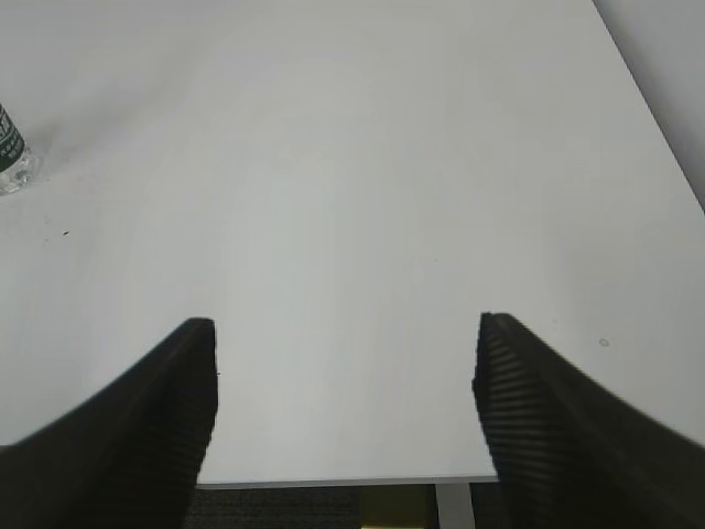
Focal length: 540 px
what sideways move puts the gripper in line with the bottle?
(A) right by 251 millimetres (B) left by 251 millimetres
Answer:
(B)
